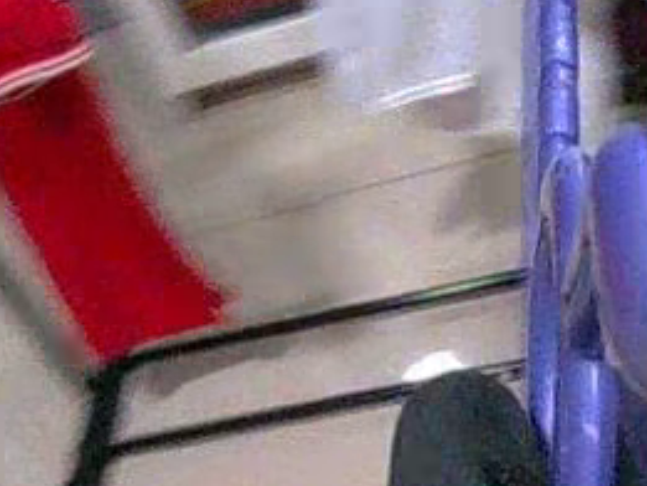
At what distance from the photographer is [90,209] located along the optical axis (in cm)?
100.2

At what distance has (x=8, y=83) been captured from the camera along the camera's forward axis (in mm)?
816

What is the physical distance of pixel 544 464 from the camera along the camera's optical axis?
0.243ft

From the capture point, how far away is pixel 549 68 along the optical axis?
11.5 centimetres

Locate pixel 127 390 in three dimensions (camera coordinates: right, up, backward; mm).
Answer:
(-219, -170, -1183)

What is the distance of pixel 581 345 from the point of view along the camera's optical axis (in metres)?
0.074

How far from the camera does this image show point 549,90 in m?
0.112

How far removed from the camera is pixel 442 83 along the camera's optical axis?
933 mm

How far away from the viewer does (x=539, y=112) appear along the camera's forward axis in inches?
4.39

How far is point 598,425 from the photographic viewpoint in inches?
2.76
